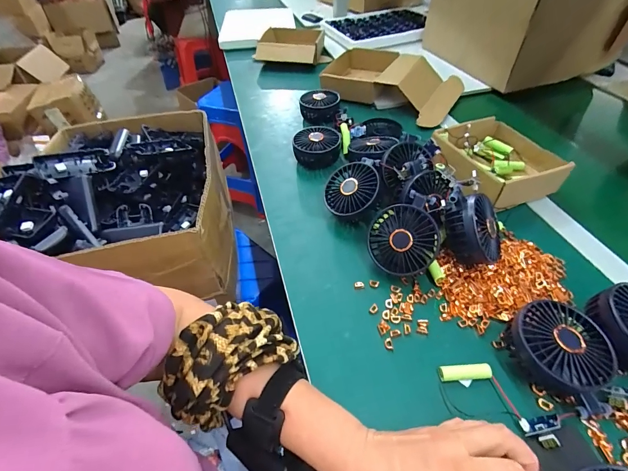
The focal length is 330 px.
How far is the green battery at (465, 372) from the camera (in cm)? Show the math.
Edges: (438, 374), (492, 370)
True span: about 5.5 cm
Span in the image = sqrt((492 - 438)^2 + (374 - 370)^2) = 54 px
Depth = focal length * true span / span in the image = 330 * 5.5 / 54 = 33.6 cm
